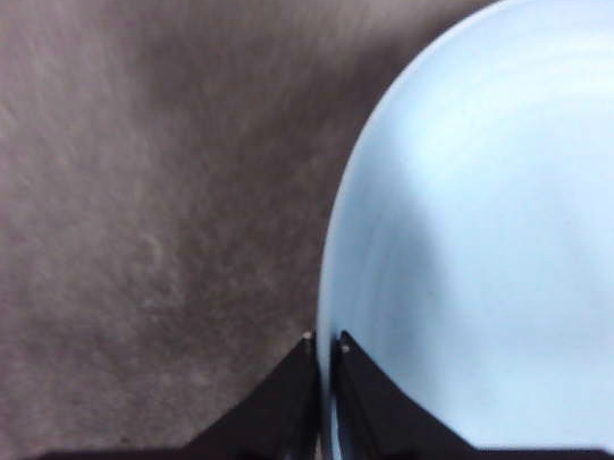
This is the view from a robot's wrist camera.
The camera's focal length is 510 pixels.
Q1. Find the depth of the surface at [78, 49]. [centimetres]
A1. 18.2 centimetres

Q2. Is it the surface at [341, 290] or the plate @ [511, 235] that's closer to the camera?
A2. the surface at [341, 290]

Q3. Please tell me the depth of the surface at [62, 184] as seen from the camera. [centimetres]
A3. 17.4 centimetres

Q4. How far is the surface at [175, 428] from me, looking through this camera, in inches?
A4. 6.3 inches

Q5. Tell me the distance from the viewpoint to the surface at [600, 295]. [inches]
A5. 6.2 inches

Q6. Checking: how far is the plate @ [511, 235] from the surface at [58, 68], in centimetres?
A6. 16.0 centimetres

